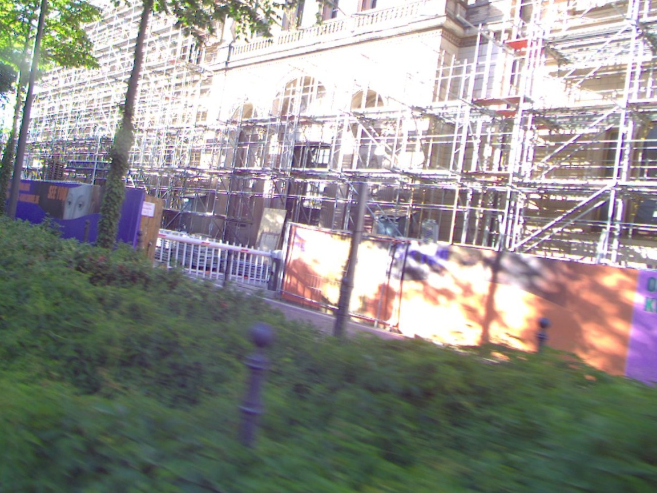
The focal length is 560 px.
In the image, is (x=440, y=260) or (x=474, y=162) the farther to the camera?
(x=474, y=162)

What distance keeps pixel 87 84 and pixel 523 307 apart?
37.0 meters

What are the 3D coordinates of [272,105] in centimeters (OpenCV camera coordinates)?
(-218, -519, 2133)

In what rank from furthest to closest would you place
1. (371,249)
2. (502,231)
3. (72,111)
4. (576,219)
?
1. (72,111)
2. (502,231)
3. (576,219)
4. (371,249)

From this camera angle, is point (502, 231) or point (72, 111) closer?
point (502, 231)

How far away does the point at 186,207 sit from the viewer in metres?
27.5

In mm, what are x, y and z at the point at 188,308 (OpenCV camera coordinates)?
(-1489, 630, 5853)

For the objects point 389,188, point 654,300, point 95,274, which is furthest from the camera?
point 389,188

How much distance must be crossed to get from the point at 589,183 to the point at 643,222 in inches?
125

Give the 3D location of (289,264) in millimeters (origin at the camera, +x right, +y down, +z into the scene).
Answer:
(-1101, 469, 15450)

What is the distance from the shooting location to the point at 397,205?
58.2 ft

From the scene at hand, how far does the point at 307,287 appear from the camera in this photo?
48.9 ft

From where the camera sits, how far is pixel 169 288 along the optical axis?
637cm

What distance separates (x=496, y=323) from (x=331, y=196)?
39.5ft

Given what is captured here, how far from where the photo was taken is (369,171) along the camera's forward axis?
18.7 metres

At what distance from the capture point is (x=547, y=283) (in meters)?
10.9

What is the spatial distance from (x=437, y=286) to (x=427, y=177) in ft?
22.0

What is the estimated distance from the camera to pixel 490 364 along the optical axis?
10.6 m

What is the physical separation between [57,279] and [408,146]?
16.2 m

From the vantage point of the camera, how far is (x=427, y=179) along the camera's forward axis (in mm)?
18731

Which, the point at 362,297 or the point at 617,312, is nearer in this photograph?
the point at 617,312

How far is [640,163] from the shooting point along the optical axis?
16179 millimetres

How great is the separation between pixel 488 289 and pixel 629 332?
249 cm
